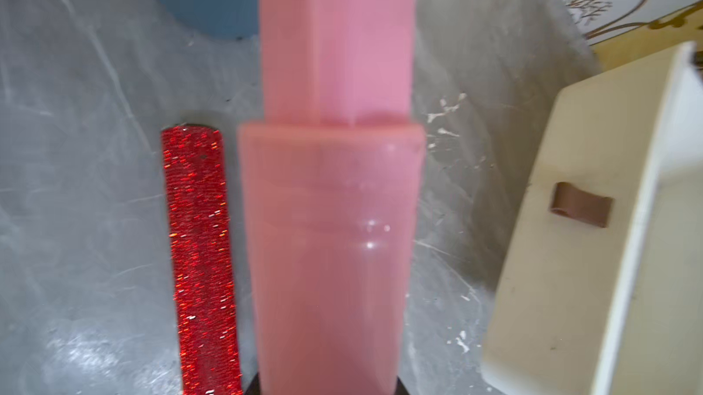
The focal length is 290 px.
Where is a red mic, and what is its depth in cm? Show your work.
Pixel: (201, 278)
Opposite edges: (175, 301), (235, 298)
Size in the image = √((235 - 175)² + (301 - 298)²) = 60 px
Real size ≈ 3.8 cm
Depth = focal length × real size / size in the image = 290 × 3.8 / 60 = 18.4 cm
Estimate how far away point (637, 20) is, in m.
0.388
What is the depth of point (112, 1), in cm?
19.6
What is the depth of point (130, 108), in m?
0.202
